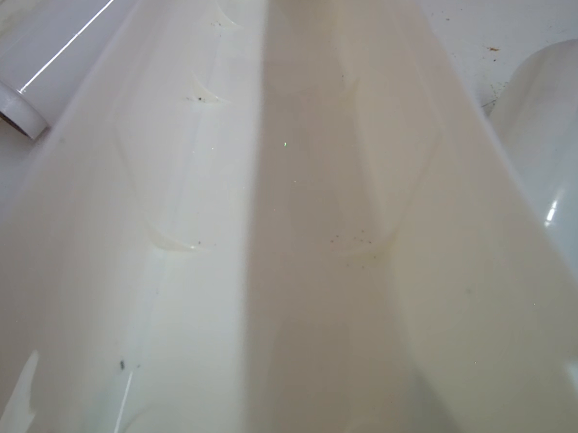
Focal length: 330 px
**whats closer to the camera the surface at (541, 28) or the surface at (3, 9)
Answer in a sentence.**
Of the surface at (3, 9) and the surface at (541, 28), the one nearer the lens is the surface at (3, 9).

